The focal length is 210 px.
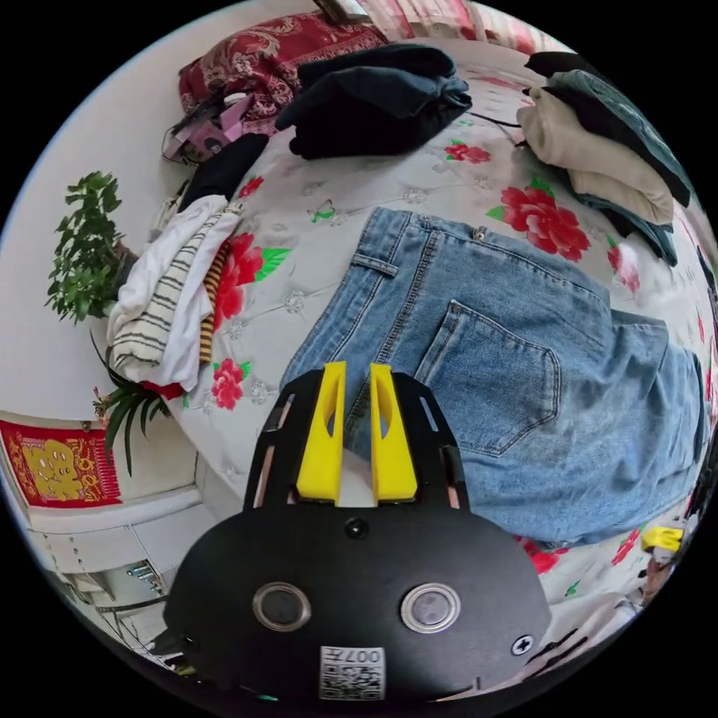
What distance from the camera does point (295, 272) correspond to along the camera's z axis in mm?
267

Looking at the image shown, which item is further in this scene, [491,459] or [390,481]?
[491,459]

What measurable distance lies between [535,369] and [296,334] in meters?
0.265

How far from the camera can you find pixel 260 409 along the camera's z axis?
0.260 metres

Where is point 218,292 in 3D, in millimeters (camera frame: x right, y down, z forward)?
(-260, -133, 316)

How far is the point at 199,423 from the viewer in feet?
0.968

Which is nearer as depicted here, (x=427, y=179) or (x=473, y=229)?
(x=473, y=229)

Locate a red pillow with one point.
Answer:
(262, 52)

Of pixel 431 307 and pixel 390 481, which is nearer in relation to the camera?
pixel 390 481

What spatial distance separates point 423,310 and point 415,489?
0.164 m

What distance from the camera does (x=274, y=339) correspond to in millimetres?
265

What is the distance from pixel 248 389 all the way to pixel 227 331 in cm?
10.7

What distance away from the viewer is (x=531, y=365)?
0.155 m

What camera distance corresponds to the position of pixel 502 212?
19.4 cm

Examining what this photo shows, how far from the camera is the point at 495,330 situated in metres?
0.168

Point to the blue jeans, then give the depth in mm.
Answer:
(493, 351), 168 mm

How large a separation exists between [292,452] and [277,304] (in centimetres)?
24.5

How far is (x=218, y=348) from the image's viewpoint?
0.300m

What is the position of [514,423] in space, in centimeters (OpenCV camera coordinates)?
(14.1, 5.3, 15.9)

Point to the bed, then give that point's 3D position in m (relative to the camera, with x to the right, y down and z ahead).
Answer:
(299, 224), at (-0.096, -0.219, 0.277)

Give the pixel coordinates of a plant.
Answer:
[86, 239]
